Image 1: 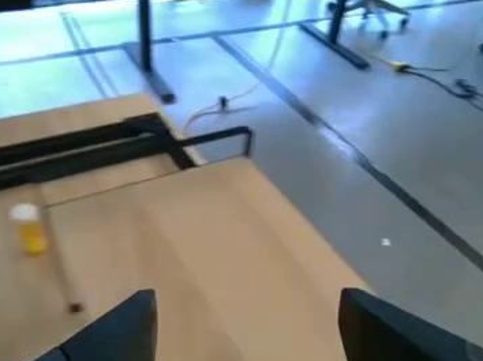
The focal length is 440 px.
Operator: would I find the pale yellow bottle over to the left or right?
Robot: left
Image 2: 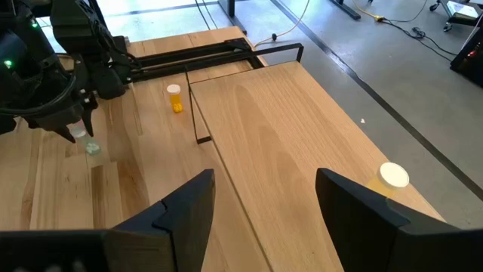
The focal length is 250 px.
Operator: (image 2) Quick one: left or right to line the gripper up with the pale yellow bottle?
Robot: right
